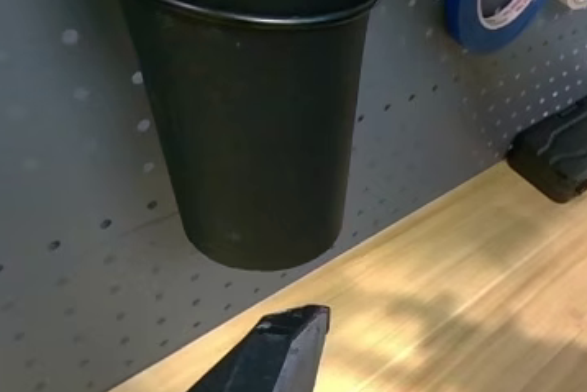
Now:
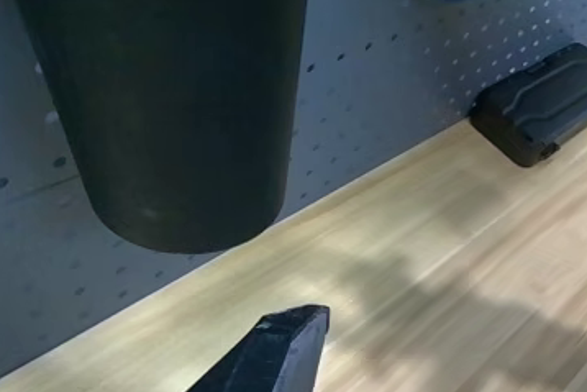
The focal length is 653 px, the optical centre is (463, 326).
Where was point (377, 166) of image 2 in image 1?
[422, 206]
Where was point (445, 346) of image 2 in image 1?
[488, 370]
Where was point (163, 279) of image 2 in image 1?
[231, 311]
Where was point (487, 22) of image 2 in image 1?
[520, 70]
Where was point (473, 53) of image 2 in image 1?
[507, 99]
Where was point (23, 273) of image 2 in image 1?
[118, 302]
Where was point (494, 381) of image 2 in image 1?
out of view
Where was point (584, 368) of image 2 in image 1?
out of view
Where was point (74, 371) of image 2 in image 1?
out of view
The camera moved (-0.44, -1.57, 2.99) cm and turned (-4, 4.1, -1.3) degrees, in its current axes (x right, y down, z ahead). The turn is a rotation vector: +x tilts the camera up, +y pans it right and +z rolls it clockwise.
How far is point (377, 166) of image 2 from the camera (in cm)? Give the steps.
Same point in image 1: (422, 206)
Lens distortion: small
Without the rotation = (422, 206) rotated by (4, -4.1, 1.3) degrees = (377, 156)
Shift in y = 156 - 166 = -10 px
Pixels from centre = 156 - 326 = -170 px
Depth = (focal length · move down - pixels from centre · move ahead) / shift = (653 · (-1.57) - (-170) · 2.99) / (-10) = (-1025.21 - (-508.3)) / (-10) = -516.91 / (-10) = 51.7 cm
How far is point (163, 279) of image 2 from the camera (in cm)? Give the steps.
Same point in image 1: (231, 311)
Lens distortion: small
Without the rotation = (231, 311) rotated by (4, -4.1, 1.3) degrees = (177, 258)
Shift in y = 258 - 279 = -21 px
Pixels from centre = 258 - 326 = -68 px
Depth = (focal length · move down - pixels from centre · move ahead) / shift = (653 · (-1.57) - (-68) · 2.99) / (-21) = (-1025.21 - (-203.32)) / (-21) = -821.89 / (-21) = 39.1 cm
